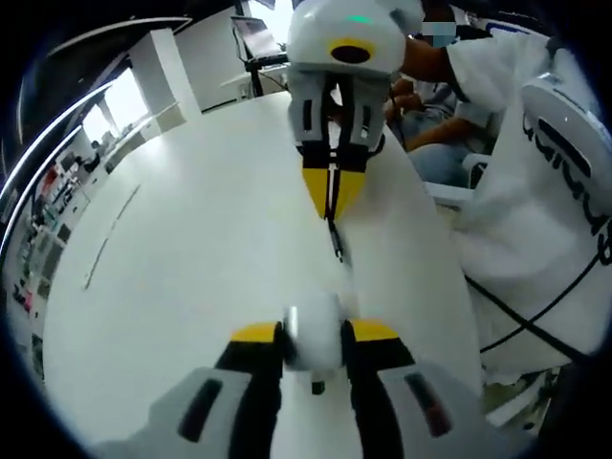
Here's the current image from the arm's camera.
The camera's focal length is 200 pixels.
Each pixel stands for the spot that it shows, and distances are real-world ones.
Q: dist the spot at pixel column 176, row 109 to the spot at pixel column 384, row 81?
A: 440.8 cm
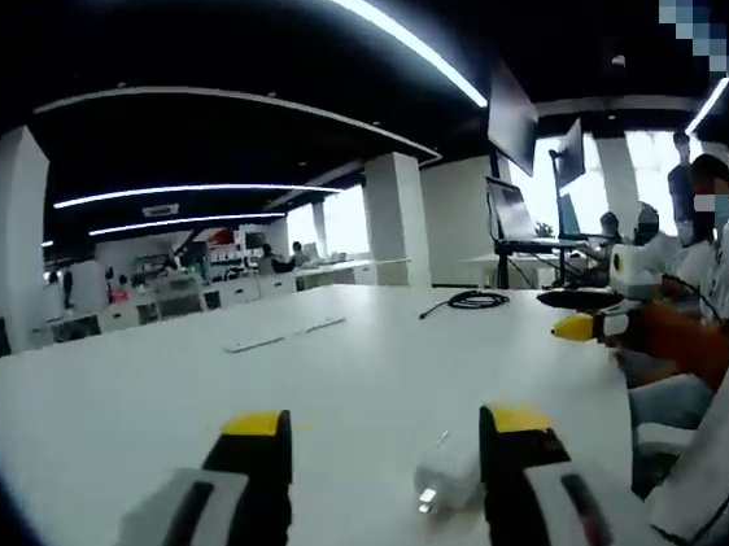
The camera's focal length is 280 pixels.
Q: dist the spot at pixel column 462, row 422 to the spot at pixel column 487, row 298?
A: 38.0 cm
